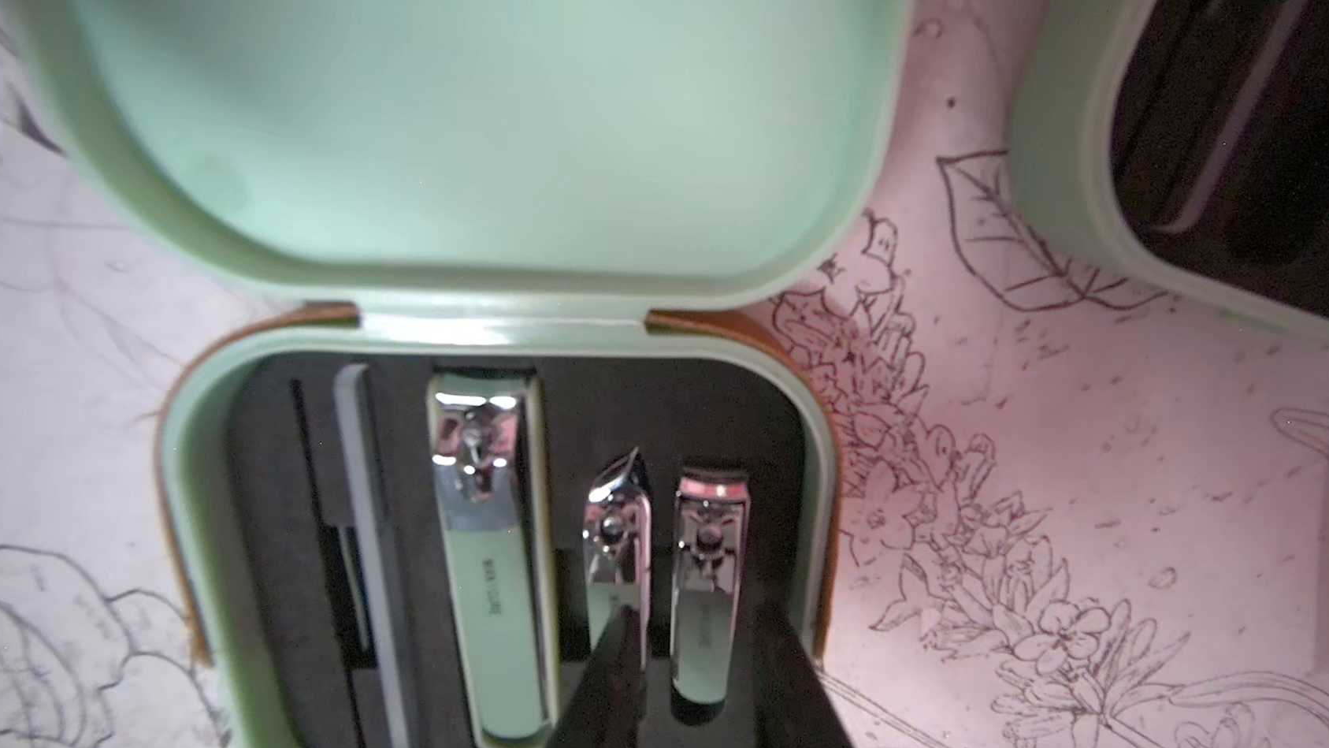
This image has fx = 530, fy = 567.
Question: Of the small clipper located at (705, 593) and the open case located at (476, 79), which is a longer way from the camera?
Answer: The small clipper.

Question: Find the depth of the pointed clipper located at (616, 519). [m] Round it.
Answer: 0.10m.

